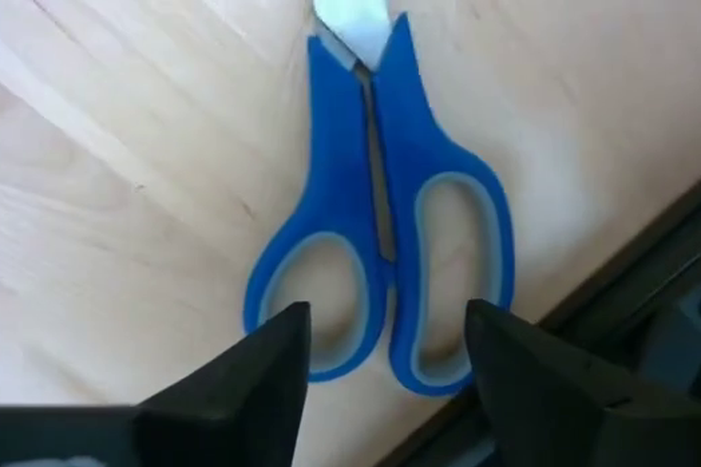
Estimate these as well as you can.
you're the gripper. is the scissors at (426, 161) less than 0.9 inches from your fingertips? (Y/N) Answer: N
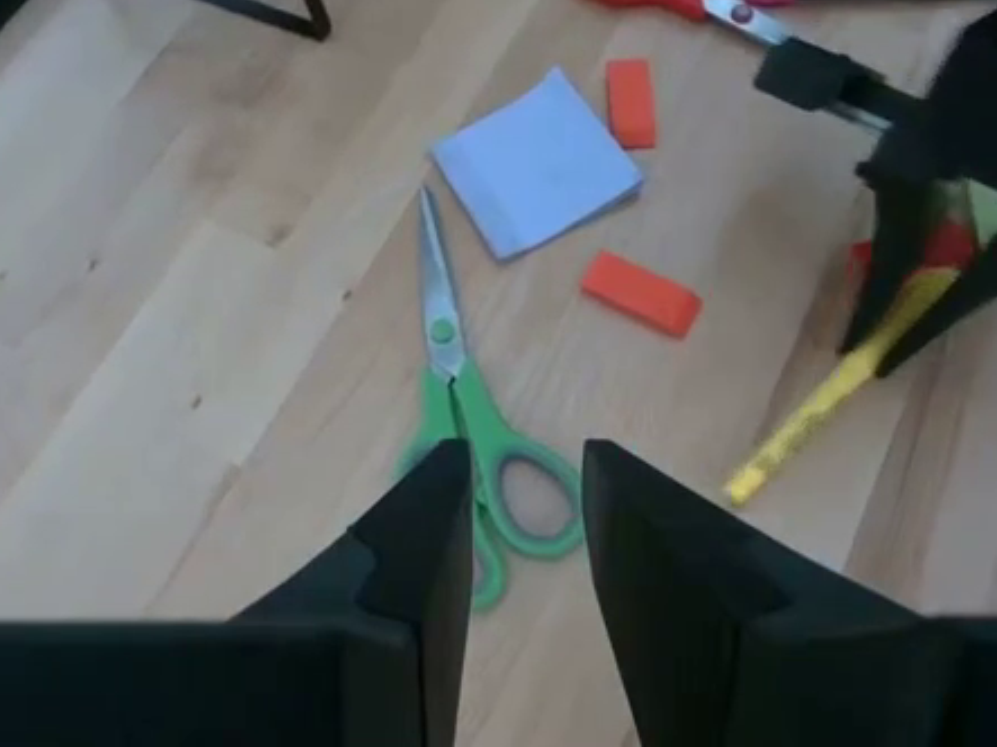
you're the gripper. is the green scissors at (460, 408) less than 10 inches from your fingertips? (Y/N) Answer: Y
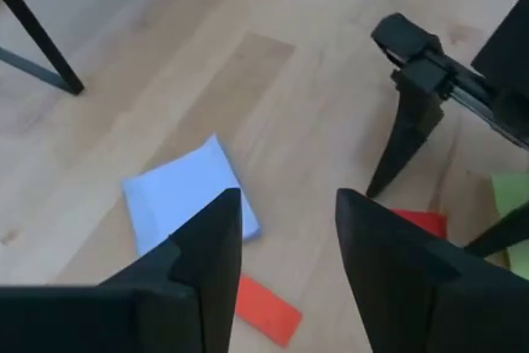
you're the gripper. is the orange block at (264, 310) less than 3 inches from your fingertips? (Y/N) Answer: N
